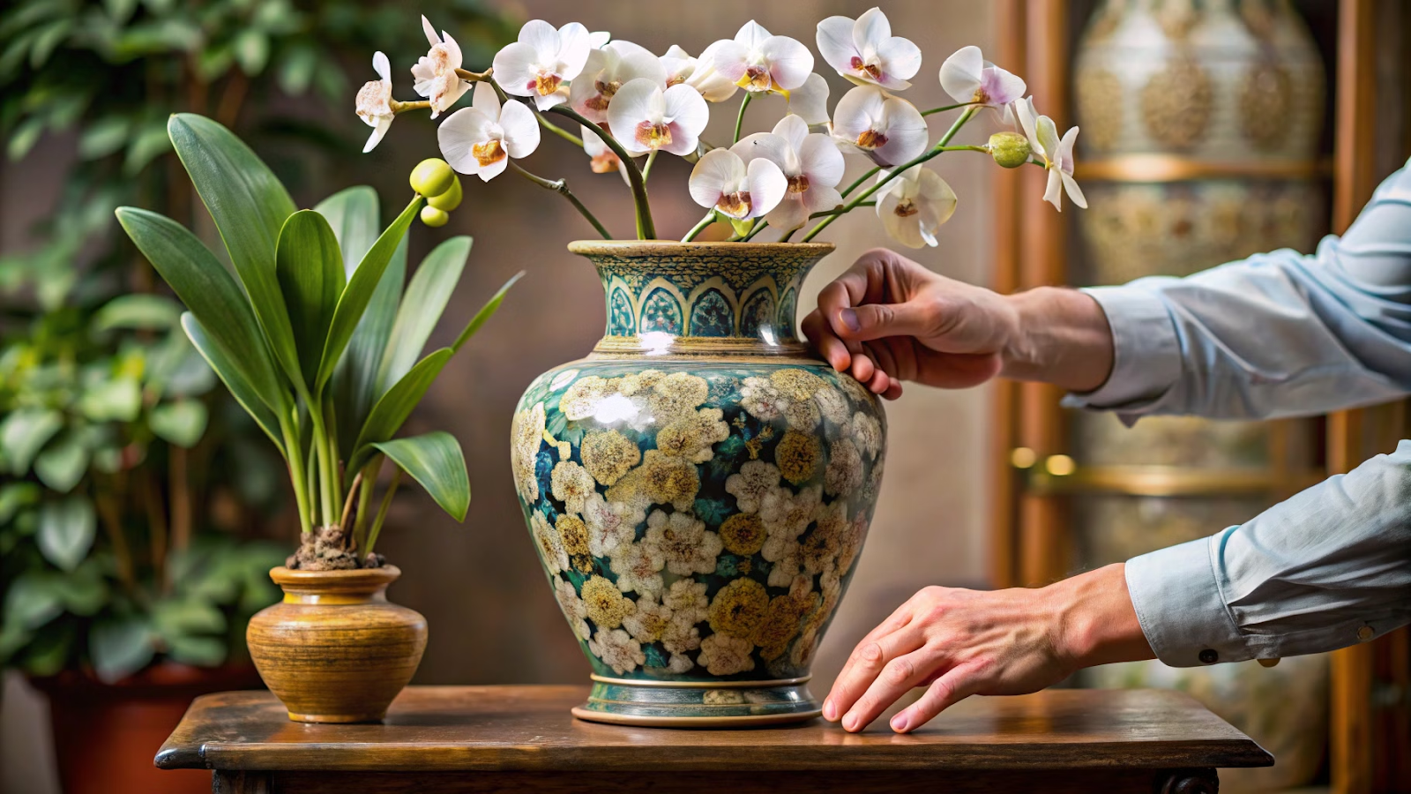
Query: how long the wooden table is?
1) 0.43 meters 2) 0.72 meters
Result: 2) 0.72 meters
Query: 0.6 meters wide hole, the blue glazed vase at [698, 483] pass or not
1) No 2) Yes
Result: 2) Yes
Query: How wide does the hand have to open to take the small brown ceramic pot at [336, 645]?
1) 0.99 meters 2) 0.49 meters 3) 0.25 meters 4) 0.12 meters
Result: 4) 0.12 meters
